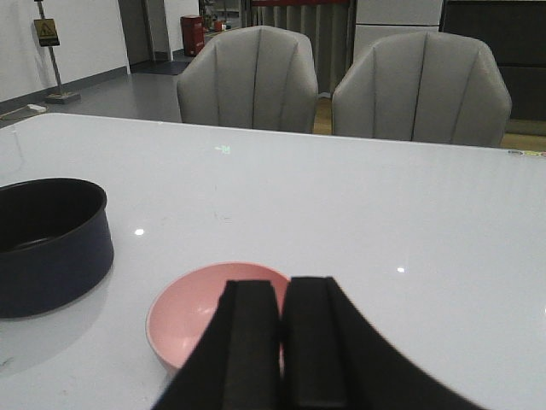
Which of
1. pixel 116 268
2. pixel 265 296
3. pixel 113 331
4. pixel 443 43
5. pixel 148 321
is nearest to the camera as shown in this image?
pixel 265 296

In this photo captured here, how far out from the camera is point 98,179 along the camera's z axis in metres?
0.75

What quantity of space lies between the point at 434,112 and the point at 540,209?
2.167 ft

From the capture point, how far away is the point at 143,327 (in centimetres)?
42.6

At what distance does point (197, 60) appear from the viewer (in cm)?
137.8

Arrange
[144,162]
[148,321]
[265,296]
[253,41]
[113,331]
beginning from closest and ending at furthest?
1. [265,296]
2. [148,321]
3. [113,331]
4. [144,162]
5. [253,41]

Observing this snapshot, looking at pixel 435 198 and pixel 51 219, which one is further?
pixel 435 198

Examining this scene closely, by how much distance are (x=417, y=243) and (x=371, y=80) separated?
80.3cm

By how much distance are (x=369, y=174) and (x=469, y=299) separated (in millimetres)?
326

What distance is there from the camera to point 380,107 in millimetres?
1265

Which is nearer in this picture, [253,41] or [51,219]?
[51,219]

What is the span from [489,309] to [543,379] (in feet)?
0.29

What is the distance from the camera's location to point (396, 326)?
42.3cm

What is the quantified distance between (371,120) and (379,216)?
71.4cm

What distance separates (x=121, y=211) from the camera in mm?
641

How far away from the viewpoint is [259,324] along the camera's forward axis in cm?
9.0

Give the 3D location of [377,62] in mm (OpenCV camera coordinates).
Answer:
(315, -389, 1242)

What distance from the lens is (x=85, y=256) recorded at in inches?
17.74

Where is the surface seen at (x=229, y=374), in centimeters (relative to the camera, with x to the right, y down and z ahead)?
(-0.8, 3.2, 7.7)

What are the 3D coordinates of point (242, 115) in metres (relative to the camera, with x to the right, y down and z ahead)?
(-0.096, -0.273, 1.446)

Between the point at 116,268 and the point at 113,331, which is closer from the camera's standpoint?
the point at 113,331

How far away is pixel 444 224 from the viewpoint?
59.4cm

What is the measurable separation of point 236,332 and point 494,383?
0.36m
